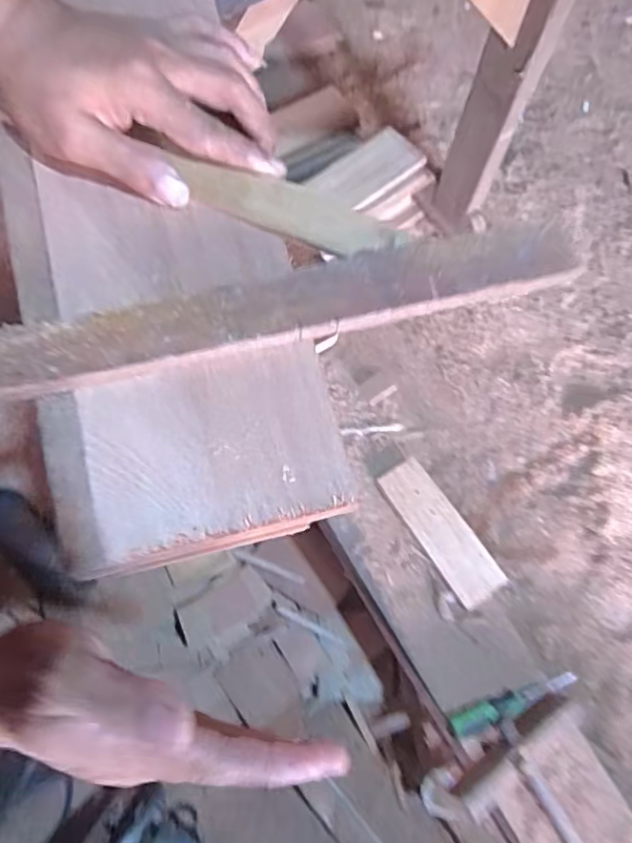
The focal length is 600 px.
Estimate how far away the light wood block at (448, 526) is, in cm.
85.2
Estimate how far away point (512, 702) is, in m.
0.77
